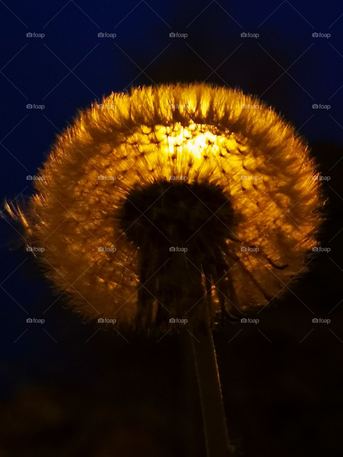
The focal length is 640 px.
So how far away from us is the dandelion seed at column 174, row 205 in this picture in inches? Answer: 3.7 inches
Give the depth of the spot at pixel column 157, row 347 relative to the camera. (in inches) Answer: 4.3 inches
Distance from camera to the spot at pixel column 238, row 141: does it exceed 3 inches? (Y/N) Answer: Y
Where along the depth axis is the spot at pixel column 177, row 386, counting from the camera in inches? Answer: 4.3 inches
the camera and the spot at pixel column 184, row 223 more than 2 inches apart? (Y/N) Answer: Y
